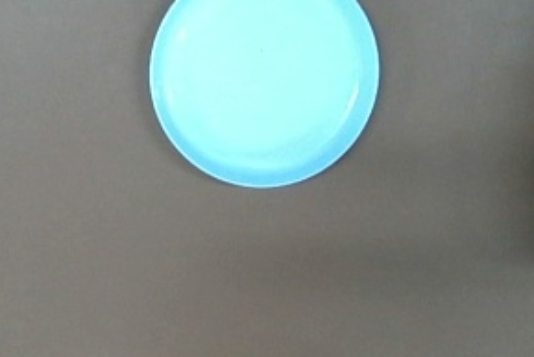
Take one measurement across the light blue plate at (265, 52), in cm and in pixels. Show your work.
Physical span: about 18.6 cm
Opposite edges: (150, 73), (379, 73)
Span in pixels = 379 - 150 = 229 px
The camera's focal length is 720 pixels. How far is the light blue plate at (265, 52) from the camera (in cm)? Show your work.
Depth = focal length * physical span / span in pixels = 720 * 18.6 / 229 = 58.5 cm
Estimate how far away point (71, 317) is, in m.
0.646
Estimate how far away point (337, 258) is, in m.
0.627
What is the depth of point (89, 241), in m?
0.633
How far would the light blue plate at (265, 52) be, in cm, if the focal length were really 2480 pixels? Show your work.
Depth = focal length * physical span / span in pixels = 2480 * 18.6 / 229 = 201.4 cm
